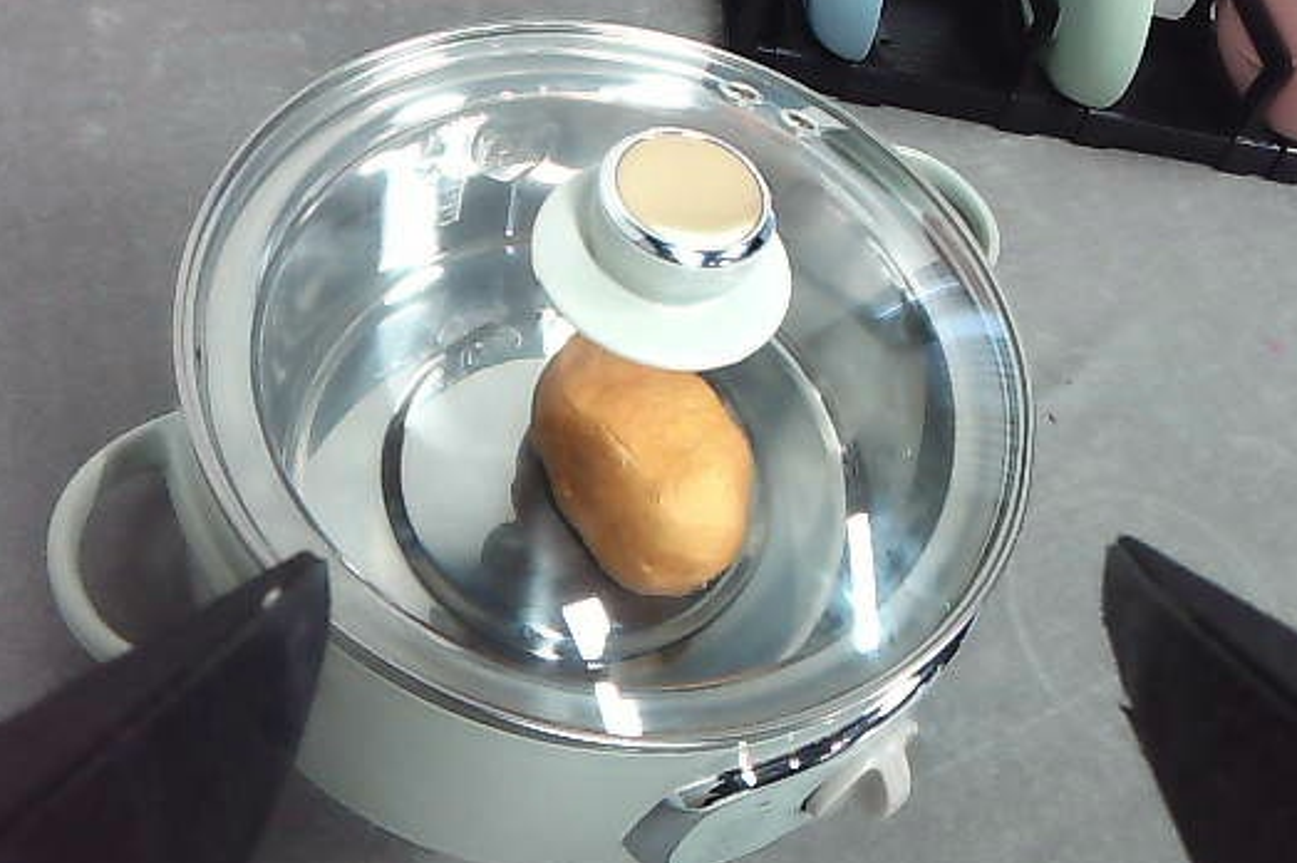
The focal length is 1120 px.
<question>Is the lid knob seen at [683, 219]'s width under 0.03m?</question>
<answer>no</answer>
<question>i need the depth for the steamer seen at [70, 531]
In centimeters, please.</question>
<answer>26.6cm from the camera.</answer>
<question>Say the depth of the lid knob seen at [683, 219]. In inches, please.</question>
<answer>It's roughly 10.9in from the lens.</answer>
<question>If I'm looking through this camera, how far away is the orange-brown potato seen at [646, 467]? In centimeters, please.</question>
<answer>34.7cm from the camera.</answer>
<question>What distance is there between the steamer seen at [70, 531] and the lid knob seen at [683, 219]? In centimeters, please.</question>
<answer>Around 16.2cm.</answer>
